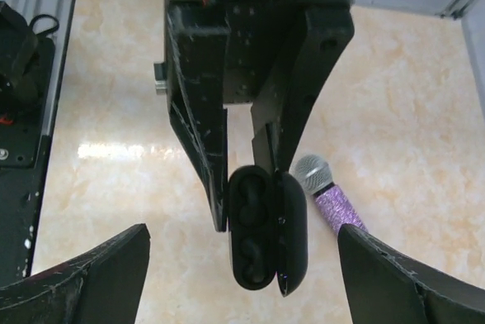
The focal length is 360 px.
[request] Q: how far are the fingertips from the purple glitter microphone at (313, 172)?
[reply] I'd put it at 349 millimetres.
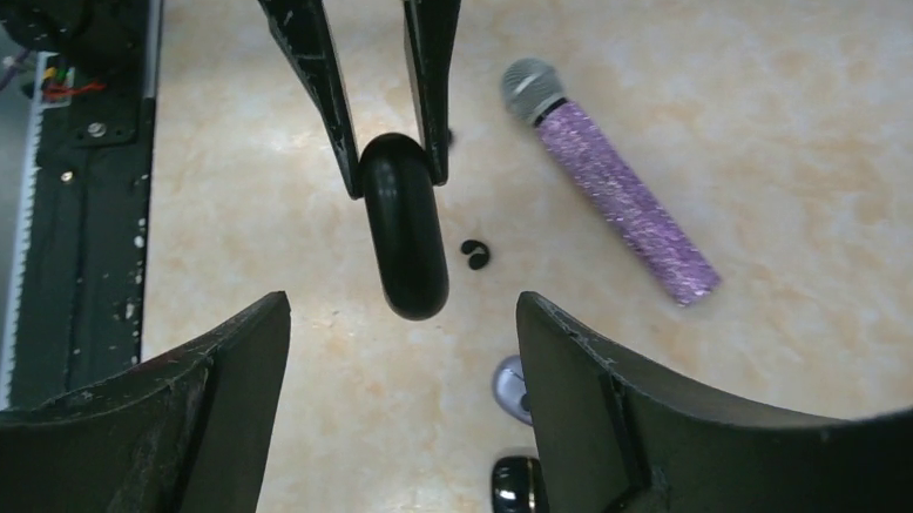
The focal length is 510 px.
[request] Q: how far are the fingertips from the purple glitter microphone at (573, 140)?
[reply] I'd put it at 301 millimetres.
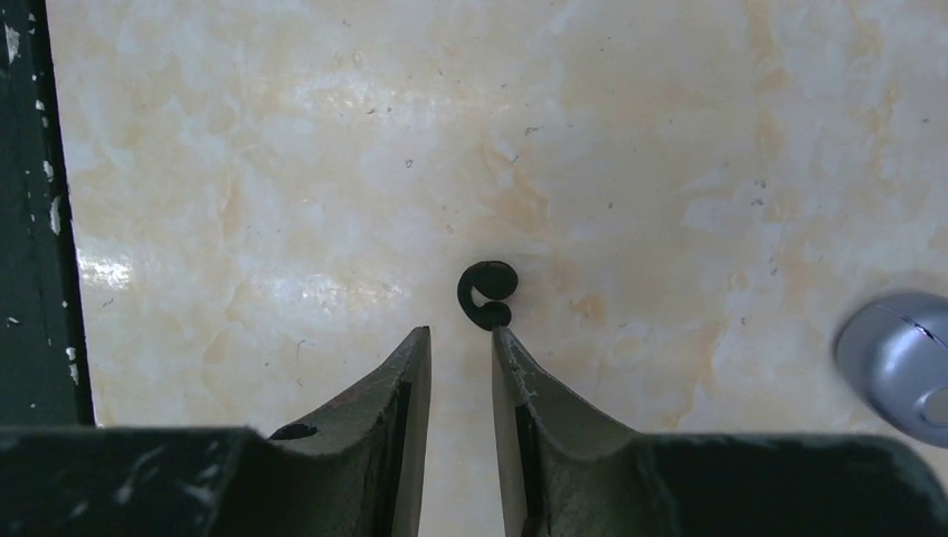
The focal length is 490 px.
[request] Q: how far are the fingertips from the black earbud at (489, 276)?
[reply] I'd put it at 43 millimetres.
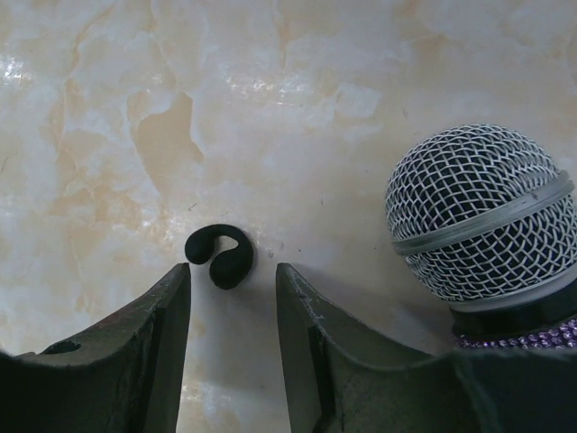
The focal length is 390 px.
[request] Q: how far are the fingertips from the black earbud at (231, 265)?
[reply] I'd put it at 3 millimetres.
